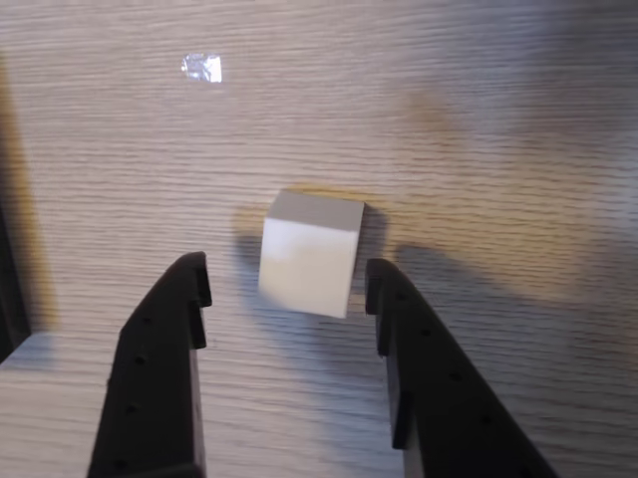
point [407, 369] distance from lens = 3.2 inches
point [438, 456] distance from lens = 2.4 inches
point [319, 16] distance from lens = 5.1 inches
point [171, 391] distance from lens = 2.9 inches
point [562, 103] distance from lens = 5.1 inches
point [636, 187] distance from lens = 5.1 inches
